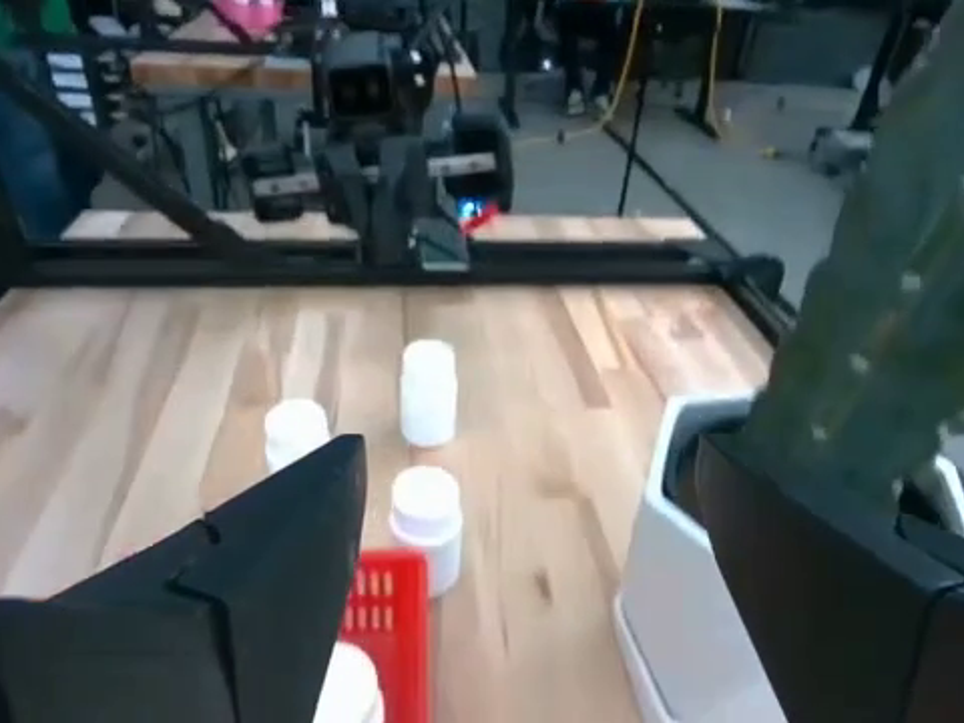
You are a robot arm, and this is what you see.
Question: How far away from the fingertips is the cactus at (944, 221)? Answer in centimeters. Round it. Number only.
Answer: 15

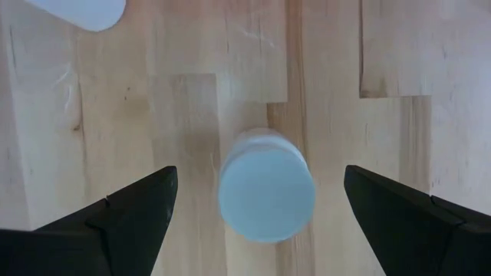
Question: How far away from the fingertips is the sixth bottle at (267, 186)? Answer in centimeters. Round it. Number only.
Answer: 2

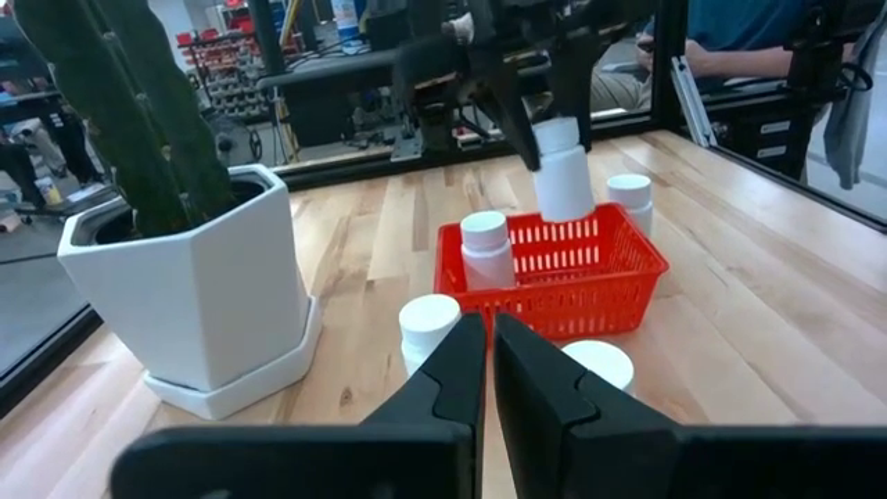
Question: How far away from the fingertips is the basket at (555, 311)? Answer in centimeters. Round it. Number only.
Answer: 22

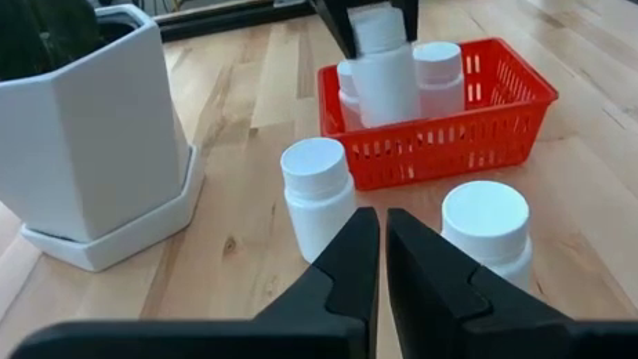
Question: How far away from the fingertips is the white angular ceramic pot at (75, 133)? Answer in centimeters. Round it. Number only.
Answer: 23

